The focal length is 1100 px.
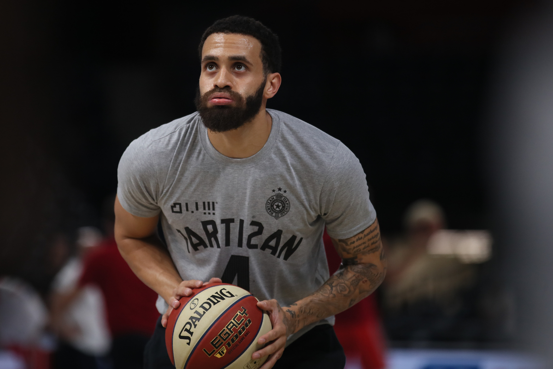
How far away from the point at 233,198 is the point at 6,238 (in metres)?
12.1

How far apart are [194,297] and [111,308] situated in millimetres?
5011

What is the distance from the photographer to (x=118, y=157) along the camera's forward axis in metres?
18.1

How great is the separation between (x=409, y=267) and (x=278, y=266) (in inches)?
268

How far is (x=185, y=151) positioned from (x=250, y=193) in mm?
292

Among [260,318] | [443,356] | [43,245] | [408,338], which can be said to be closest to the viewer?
[260,318]

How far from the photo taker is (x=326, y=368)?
4160 mm

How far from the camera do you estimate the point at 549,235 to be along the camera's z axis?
11.8 meters

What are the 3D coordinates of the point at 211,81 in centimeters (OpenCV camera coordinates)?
(-23, -36, 383)

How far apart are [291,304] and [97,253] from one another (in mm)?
4718

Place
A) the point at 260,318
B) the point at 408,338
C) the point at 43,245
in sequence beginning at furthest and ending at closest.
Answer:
the point at 43,245 > the point at 408,338 > the point at 260,318

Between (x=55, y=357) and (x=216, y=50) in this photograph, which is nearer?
(x=216, y=50)

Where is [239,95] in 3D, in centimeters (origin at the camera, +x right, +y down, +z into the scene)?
(-13, -31, 379)

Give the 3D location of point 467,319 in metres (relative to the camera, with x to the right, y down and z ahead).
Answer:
(2.43, 1.71, 13.93)

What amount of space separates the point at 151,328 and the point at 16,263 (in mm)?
7576

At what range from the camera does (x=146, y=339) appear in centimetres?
848

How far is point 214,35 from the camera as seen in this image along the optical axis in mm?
3918

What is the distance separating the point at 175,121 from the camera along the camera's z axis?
4312 mm

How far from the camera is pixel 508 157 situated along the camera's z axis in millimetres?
15641

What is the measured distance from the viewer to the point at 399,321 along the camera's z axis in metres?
14.5

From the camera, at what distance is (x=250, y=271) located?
4074 millimetres

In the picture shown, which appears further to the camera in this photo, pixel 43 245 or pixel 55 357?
pixel 43 245

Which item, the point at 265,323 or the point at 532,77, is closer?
the point at 265,323
